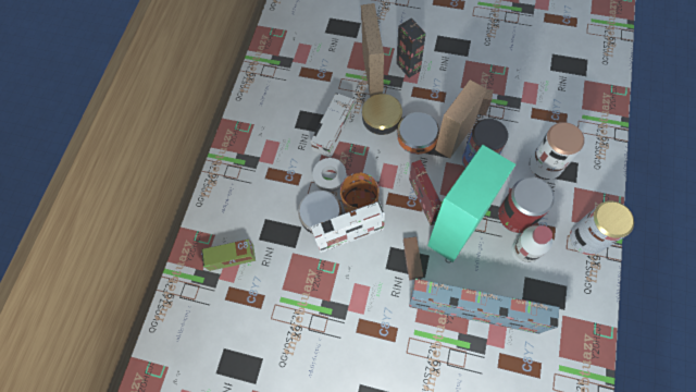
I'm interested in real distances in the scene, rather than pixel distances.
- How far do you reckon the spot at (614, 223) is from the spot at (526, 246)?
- 0.15 m
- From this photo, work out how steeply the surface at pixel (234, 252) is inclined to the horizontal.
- 0°
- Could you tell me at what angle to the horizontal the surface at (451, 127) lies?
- 90°
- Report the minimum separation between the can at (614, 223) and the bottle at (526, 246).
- 0.06 m
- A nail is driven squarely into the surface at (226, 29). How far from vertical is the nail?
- 90°
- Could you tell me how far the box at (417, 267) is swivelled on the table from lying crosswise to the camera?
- 84°
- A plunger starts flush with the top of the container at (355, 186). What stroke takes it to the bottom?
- 0.07 m
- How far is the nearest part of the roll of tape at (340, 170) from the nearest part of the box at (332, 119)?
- 0.01 m
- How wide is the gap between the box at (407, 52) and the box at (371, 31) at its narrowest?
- 0.04 m
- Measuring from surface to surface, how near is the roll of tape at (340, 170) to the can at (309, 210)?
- 0.01 m
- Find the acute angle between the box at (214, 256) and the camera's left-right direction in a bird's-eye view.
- 12°
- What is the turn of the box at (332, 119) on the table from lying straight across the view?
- 66°
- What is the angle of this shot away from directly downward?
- 22°
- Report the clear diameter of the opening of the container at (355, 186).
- 0.07 m
